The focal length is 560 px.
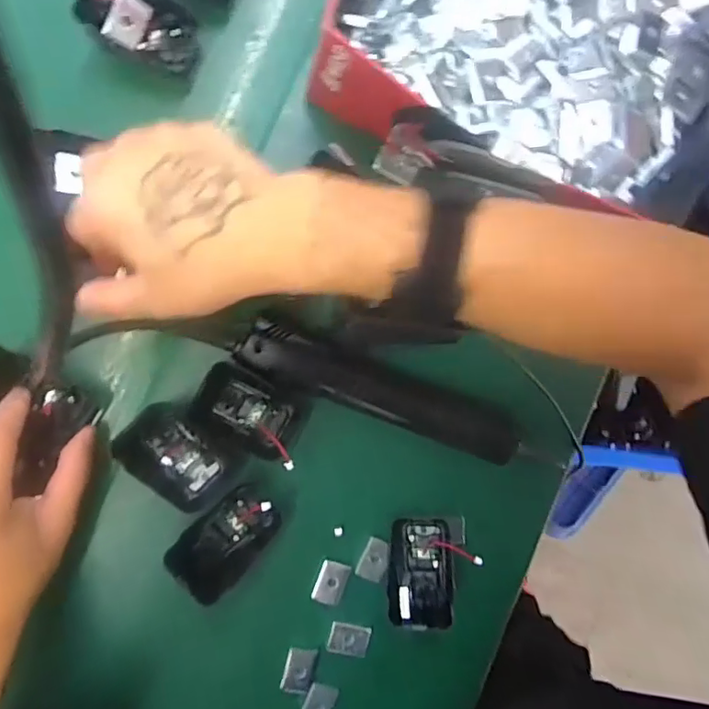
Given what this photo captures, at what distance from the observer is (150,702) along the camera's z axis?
0.37 metres

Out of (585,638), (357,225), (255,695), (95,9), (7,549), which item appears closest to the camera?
(357,225)

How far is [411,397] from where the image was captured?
0.38 meters

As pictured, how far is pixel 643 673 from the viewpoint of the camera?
3.537ft

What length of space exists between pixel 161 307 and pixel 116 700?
268mm

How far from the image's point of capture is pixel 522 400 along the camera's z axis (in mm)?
383

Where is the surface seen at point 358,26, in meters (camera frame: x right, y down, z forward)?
(0.002, -0.196, 0.335)

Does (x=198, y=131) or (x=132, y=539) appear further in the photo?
(x=132, y=539)

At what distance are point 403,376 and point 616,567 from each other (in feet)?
3.04

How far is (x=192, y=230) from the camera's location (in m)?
0.25

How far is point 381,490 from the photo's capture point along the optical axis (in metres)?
0.40

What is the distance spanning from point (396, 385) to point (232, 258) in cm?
15.9

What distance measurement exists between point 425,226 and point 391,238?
0.02 m

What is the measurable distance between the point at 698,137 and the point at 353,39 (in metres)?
0.23

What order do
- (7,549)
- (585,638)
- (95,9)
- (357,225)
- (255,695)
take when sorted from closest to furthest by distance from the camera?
(357,225) → (7,549) → (95,9) → (255,695) → (585,638)

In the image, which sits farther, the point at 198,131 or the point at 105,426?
the point at 105,426

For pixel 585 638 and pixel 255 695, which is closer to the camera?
pixel 255 695

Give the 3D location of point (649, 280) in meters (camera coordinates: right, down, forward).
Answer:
(0.141, -0.035, 0.267)

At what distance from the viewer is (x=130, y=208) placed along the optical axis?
0.25 meters

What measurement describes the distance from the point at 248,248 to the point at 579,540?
1095 millimetres

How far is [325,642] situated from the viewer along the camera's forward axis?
38.4cm

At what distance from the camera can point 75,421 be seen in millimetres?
361

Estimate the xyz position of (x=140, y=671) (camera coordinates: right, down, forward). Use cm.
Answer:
(-14.2, 21.1, 37.3)
